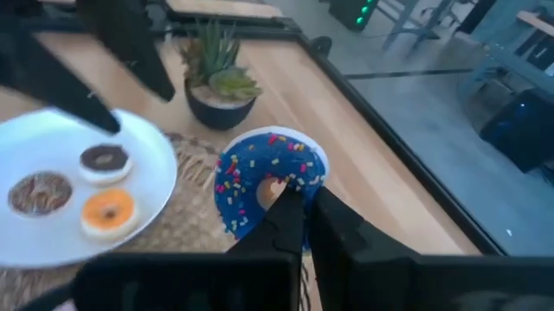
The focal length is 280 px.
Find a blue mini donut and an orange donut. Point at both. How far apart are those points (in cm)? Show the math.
Blue mini donut: pixel (273, 151), depth ≈ 10.1 cm
Orange donut: pixel (108, 215), depth ≈ 26.4 cm
Difference in the image plane ≈ 16.9 cm
Depth difference = 26.4 − 10.1 = 16.3 cm
Total distance = √(difference in the image plane² + depth difference²) = √(16.9² + 16.3²) = 23.5 cm
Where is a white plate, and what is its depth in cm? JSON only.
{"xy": [45, 138], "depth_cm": 31.3}
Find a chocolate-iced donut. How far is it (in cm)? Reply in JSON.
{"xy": [39, 194], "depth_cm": 26.2}
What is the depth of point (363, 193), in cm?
41.9
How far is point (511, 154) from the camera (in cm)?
236.6
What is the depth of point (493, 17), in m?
3.87
